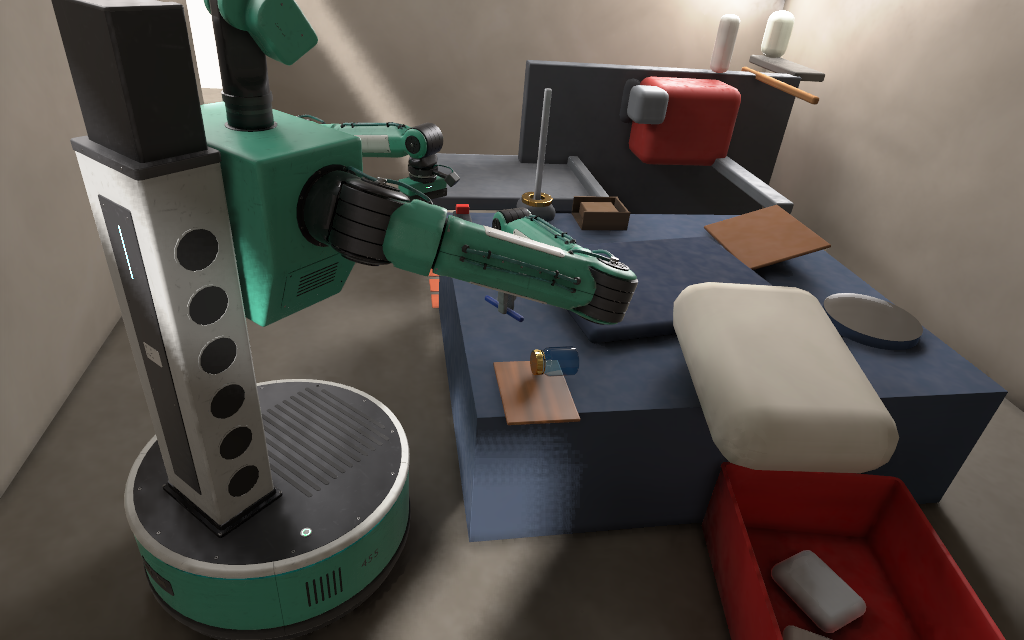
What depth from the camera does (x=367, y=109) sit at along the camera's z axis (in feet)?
11.184

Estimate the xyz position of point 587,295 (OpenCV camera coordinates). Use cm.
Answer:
(12.3, -4.0, 103.0)

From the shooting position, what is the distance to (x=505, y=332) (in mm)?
1630

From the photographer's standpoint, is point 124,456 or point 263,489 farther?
point 124,456

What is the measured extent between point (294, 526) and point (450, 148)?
274.3 centimetres

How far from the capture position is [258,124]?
1009mm

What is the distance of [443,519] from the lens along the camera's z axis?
1604 mm

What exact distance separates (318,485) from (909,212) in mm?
2598

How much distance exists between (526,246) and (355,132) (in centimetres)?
69.6

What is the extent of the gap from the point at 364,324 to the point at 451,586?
3.760ft

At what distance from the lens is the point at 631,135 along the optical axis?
2.938 m

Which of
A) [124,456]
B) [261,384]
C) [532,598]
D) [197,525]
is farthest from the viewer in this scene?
[124,456]

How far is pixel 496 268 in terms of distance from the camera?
985 mm

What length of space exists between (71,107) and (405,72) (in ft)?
5.706

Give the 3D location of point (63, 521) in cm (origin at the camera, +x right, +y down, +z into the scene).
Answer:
(-107.3, 48.2, 151.0)

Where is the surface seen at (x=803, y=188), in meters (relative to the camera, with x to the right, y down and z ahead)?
(1.543, -0.696, 3.342)

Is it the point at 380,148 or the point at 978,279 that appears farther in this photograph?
the point at 978,279

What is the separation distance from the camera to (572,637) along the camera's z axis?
136.3 centimetres

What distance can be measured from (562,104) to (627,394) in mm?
1785

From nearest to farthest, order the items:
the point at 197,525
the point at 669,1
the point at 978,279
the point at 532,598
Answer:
the point at 197,525 → the point at 532,598 → the point at 978,279 → the point at 669,1

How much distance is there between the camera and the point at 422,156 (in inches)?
55.55

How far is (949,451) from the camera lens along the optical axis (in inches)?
65.81

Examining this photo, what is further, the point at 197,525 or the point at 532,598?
the point at 532,598
